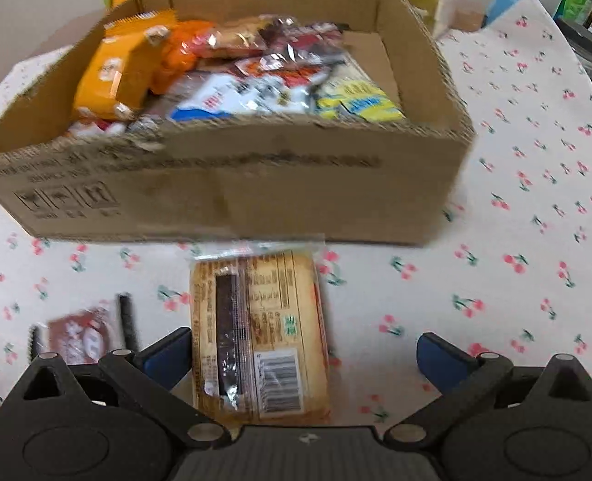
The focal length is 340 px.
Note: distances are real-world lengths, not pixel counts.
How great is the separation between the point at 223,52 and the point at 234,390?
9.31 inches

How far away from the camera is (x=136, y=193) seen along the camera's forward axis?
0.468ft

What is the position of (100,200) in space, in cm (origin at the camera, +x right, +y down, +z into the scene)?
(-9.5, -2.0, 14.7)

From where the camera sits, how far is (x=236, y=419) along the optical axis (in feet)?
0.36

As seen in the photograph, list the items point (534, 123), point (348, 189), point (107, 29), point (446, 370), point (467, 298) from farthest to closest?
point (534, 123), point (107, 29), point (467, 298), point (348, 189), point (446, 370)

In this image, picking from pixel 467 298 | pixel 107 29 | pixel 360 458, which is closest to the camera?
pixel 360 458

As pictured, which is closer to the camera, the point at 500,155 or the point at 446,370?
the point at 446,370

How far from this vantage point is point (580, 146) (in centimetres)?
22.9

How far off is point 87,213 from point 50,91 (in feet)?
0.38

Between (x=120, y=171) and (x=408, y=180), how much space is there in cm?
11.9

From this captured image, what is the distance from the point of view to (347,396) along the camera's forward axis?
0.458 ft

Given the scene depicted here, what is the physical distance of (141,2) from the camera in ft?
0.85

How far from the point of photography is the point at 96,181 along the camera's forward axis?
0.441 feet

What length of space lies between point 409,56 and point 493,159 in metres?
0.10

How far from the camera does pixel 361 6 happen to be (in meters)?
0.27

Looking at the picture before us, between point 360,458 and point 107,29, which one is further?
point 107,29

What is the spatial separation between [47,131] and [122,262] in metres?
0.12

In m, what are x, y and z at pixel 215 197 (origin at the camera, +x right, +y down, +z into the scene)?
(-0.035, -0.019, 0.145)

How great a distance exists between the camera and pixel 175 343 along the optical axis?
11.4 centimetres

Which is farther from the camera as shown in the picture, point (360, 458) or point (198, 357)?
point (198, 357)

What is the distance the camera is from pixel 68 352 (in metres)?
0.14

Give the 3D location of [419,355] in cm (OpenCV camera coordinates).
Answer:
(5.2, 4.9, 13.3)

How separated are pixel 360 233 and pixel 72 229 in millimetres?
164
